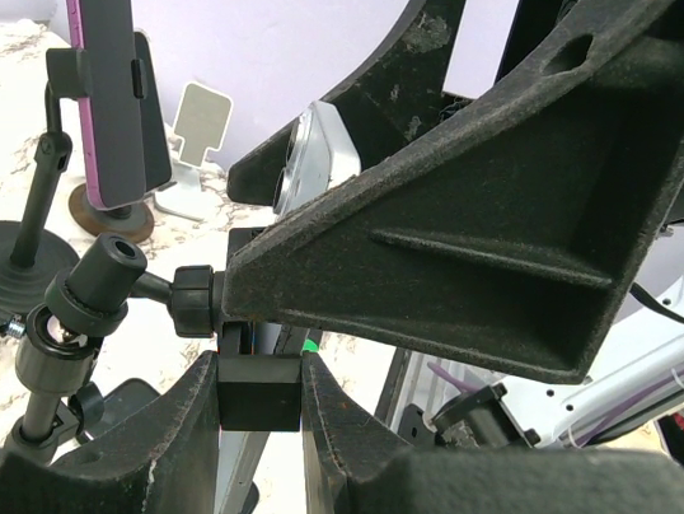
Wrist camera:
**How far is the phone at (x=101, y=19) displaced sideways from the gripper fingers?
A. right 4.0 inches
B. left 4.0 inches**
B

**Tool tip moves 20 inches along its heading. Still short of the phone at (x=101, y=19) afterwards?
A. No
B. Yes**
A

